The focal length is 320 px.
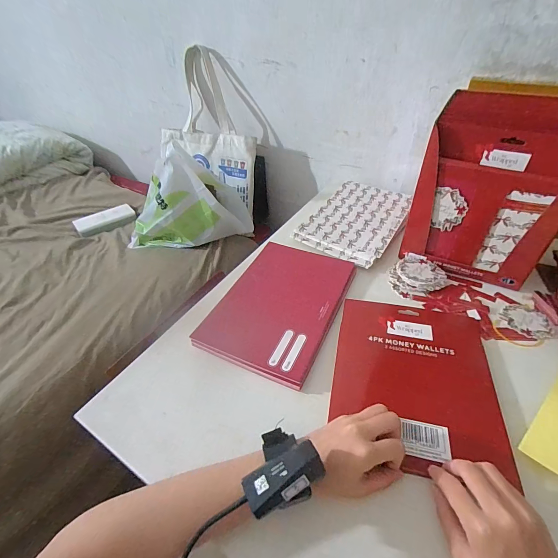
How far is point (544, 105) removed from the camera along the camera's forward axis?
1.556 feet

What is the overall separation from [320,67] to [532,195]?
21.48 inches

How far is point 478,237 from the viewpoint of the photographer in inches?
20.13

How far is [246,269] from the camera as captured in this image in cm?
57.9

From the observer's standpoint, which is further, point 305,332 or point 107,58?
point 107,58

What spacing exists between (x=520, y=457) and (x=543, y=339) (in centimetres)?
20.0

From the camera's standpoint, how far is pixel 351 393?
0.398 metres

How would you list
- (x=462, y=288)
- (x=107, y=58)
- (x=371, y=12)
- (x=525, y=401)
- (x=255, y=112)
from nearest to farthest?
(x=525, y=401) → (x=462, y=288) → (x=371, y=12) → (x=255, y=112) → (x=107, y=58)

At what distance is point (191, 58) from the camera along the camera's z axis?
2.864 feet

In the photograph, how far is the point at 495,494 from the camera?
267 mm

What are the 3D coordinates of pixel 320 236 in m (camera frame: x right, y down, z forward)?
(0.083, -0.086, 0.633)

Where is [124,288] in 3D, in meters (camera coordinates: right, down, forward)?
(-0.354, 0.021, 0.727)

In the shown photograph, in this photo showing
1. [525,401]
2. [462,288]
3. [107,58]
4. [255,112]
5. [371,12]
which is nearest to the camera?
[525,401]

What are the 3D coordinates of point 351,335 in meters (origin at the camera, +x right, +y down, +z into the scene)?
(0.106, 0.082, 0.461)

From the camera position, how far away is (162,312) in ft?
2.302

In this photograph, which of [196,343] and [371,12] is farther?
[371,12]

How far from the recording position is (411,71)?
645 mm

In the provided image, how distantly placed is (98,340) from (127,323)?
2.44 inches

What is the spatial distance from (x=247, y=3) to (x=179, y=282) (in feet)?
2.253

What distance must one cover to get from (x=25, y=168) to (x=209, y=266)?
0.894 metres

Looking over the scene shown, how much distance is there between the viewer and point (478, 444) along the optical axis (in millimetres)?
345

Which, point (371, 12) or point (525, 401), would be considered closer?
point (525, 401)

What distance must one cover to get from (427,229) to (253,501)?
473 mm
